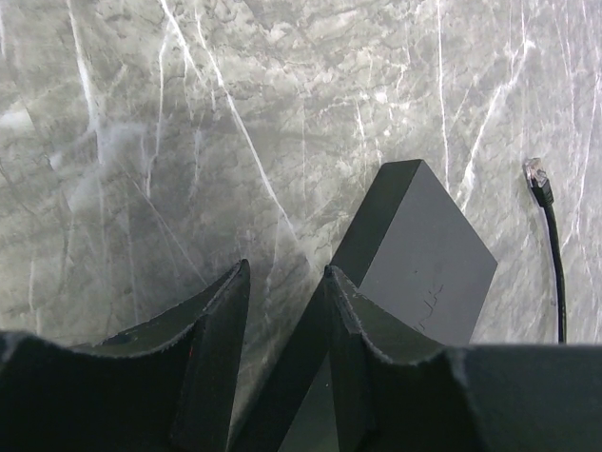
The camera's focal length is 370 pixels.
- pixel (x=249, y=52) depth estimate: 6.0 in
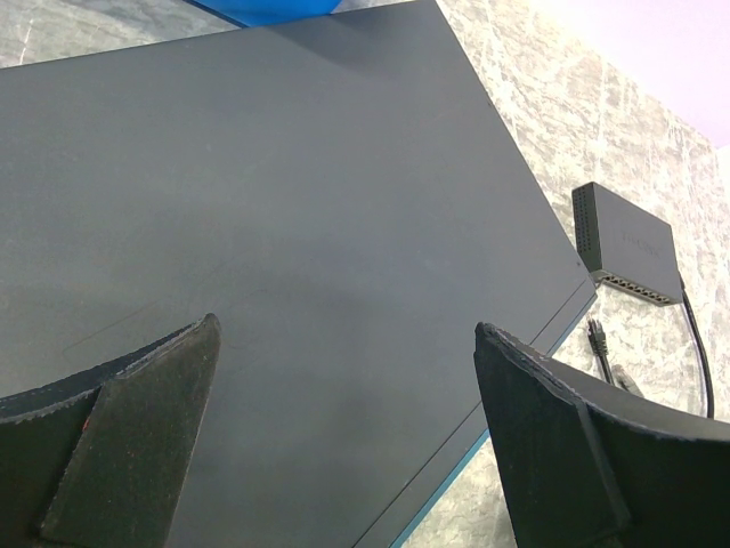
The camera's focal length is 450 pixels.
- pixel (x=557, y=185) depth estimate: 18.7 in
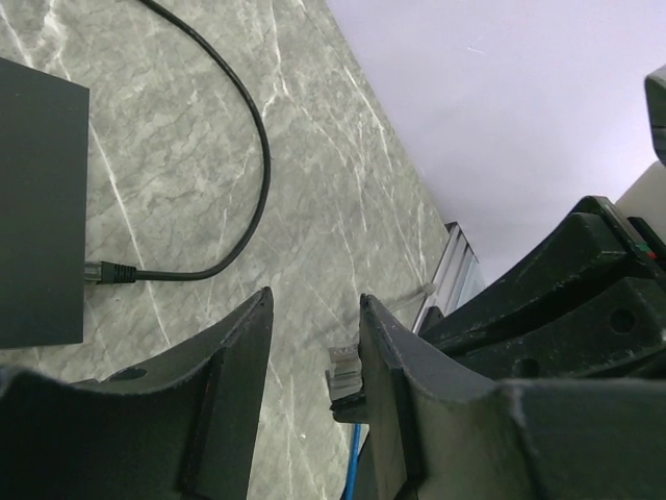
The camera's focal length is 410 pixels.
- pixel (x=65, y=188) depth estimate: 9.2 in
